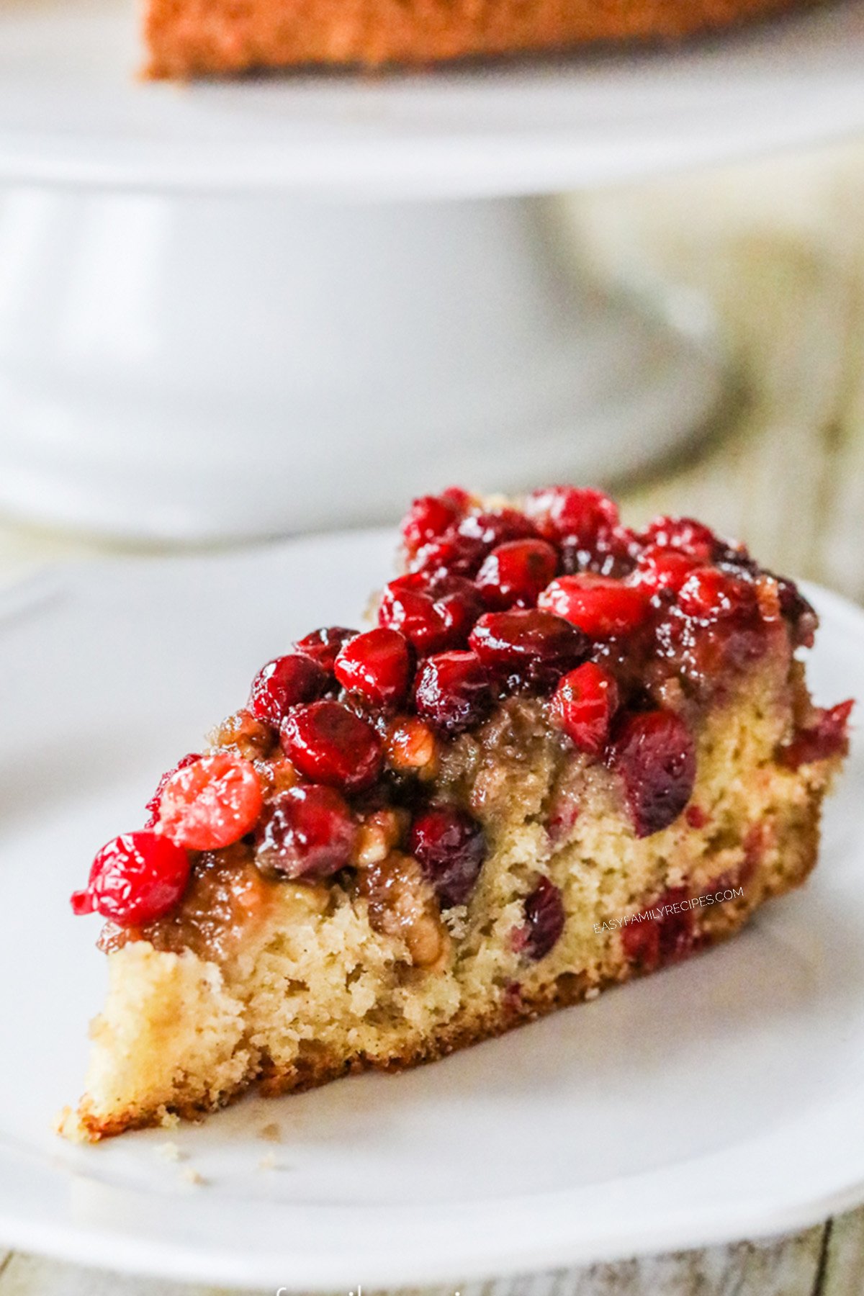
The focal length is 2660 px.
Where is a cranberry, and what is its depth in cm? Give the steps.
Location: (654, 767)
Endpoints: (653, 712), (657, 831)
Span in pixels = √((657 - 653)² + (831 - 712)²) = 119 px
Physical span ≈ 1.5 cm
Distance from the camera = focal length × physical span / span in pixels = 2660 × 1.5 / 119 = 33.5 cm
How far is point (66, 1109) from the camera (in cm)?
30.7
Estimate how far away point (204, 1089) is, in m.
0.32
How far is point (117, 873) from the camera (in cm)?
30.7
